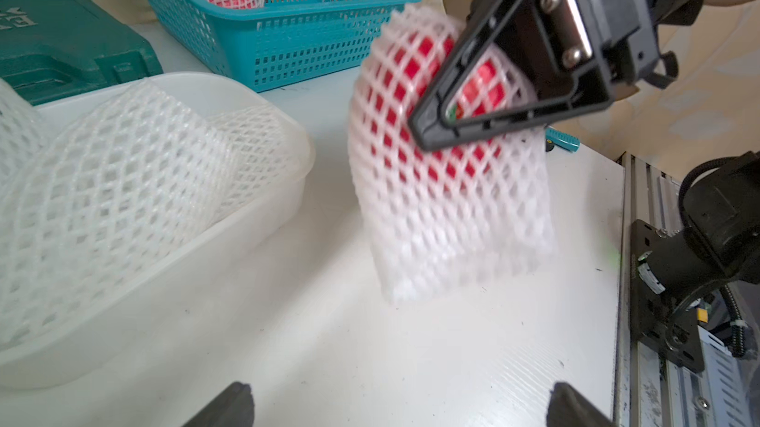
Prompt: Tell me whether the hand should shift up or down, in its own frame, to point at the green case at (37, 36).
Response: up

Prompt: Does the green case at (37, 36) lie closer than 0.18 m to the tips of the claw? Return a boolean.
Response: false

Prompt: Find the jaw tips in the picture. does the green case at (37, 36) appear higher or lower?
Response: higher

